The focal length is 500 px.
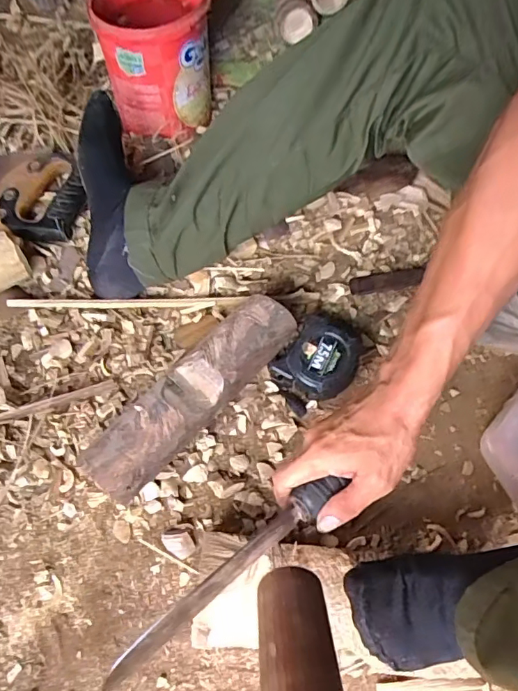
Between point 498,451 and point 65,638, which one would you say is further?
point 498,451

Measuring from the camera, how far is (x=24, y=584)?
0.47m

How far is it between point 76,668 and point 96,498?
0.560 feet

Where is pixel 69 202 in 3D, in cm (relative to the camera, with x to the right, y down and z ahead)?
(-23.8, -17.0, 64.6)

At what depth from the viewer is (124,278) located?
0.60 m

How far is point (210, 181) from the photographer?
0.56 meters

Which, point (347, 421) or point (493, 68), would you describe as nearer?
point (347, 421)

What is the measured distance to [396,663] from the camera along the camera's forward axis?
1.369ft

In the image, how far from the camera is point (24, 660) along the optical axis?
17.08 inches

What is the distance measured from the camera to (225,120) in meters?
0.56

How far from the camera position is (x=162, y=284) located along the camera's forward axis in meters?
0.63

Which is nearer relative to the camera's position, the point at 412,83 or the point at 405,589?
the point at 405,589

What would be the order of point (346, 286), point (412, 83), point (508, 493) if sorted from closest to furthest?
point (412, 83) < point (508, 493) < point (346, 286)

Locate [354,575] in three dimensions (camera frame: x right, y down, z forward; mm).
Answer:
(85, 208, 432)

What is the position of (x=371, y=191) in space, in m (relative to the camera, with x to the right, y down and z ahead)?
(0.145, -0.194, 0.739)

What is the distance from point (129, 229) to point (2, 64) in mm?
418

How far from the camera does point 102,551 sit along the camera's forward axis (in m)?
0.49

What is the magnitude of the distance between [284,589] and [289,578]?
0.044ft

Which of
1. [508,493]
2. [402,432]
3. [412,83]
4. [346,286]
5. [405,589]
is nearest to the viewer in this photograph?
[402,432]

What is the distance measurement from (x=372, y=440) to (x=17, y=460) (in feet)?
1.24

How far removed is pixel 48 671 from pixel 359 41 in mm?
658

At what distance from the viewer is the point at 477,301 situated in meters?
0.37

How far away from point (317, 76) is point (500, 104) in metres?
0.16
